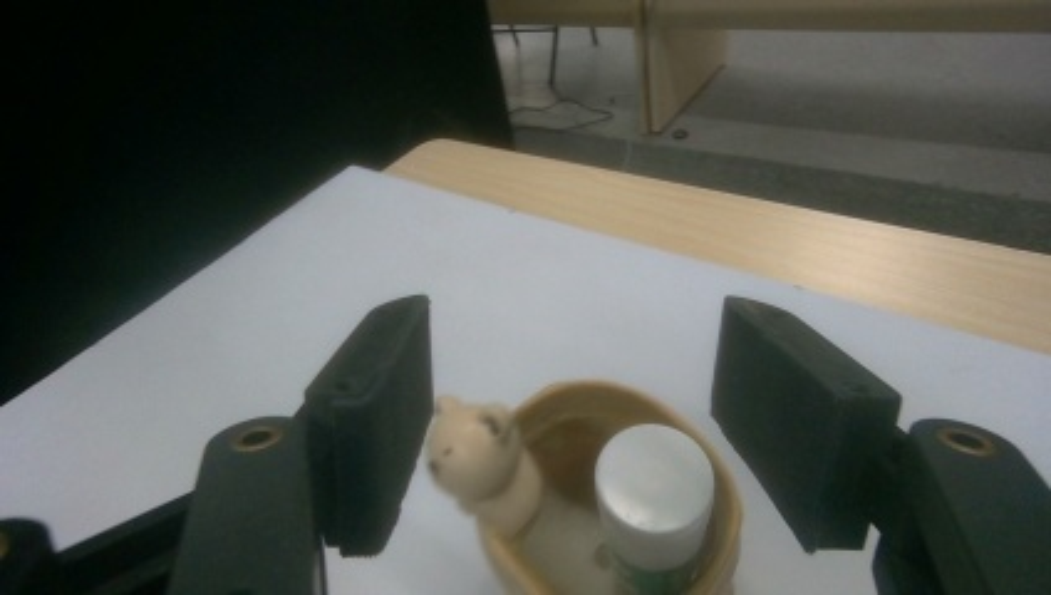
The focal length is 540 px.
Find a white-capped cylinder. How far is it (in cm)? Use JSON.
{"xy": [655, 477], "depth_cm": 11.9}
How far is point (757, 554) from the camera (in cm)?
20.1
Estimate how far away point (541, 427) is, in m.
0.179
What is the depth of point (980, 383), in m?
0.231
